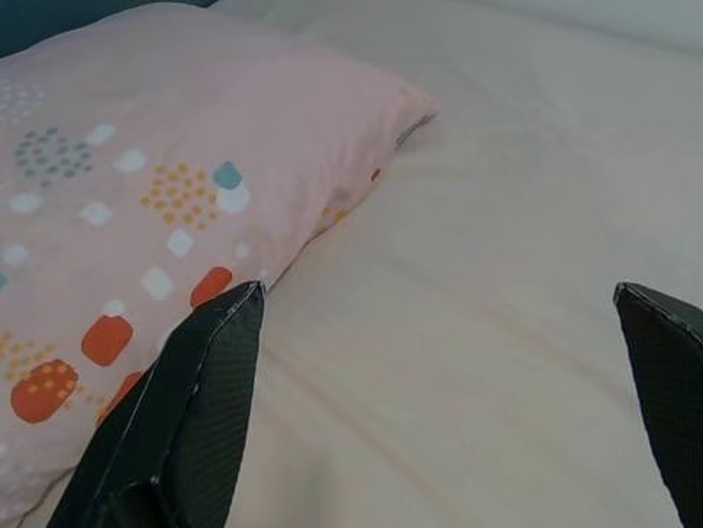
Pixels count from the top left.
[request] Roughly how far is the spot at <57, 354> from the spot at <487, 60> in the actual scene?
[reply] 63.3cm
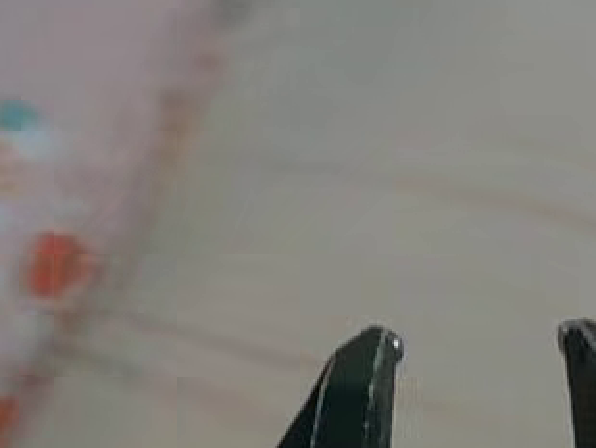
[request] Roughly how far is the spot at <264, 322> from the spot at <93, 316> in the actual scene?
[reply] 10.1cm
